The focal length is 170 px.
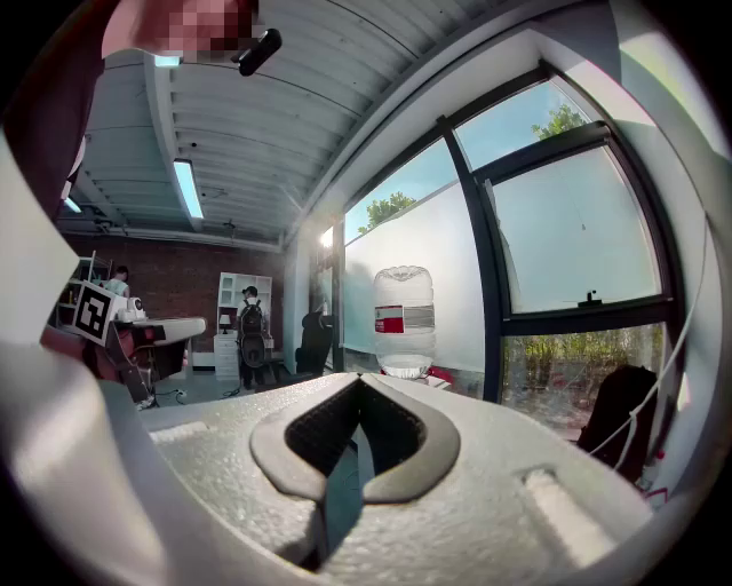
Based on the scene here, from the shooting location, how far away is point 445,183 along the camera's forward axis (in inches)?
40.44

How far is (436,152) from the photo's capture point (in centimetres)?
106.9

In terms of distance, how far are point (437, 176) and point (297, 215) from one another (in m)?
2.221

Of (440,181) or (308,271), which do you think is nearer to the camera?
(440,181)

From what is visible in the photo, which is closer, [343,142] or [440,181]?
[440,181]

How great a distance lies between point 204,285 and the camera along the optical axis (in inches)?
106.00

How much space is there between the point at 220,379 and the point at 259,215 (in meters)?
2.936

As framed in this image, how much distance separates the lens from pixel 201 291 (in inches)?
104.72

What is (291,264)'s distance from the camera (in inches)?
121.39

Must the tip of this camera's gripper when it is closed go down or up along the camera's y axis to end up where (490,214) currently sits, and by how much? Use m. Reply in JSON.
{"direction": "up", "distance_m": 0.471}

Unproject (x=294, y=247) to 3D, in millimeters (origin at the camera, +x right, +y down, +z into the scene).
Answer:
(-1268, -824, 3006)

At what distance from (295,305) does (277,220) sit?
166.0cm

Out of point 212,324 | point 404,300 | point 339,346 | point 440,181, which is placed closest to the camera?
point 404,300

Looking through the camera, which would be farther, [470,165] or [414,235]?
[414,235]

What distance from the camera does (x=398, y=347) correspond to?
596mm

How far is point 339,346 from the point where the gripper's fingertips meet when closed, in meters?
2.036

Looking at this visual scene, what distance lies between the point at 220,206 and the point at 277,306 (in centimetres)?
219.3

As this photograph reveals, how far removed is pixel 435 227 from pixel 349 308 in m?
1.284

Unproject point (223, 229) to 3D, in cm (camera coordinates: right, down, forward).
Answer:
(-288.0, -130.1, 287.7)

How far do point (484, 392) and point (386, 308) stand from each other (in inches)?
27.20

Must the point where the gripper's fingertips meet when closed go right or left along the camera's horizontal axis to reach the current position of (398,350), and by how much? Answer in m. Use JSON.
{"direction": "right", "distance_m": 0.133}

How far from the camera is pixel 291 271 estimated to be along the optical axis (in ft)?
10.008

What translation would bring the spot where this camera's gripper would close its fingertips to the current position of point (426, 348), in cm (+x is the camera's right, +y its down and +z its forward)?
(23.3, 15.0, 48.3)

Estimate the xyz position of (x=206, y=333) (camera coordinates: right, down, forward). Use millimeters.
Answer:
(-3053, 800, 2634)

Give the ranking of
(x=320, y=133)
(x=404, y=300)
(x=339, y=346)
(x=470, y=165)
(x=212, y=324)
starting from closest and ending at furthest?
(x=404, y=300) < (x=470, y=165) < (x=320, y=133) < (x=339, y=346) < (x=212, y=324)

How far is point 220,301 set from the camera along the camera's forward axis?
8.815 ft

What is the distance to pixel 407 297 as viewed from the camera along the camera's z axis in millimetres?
599
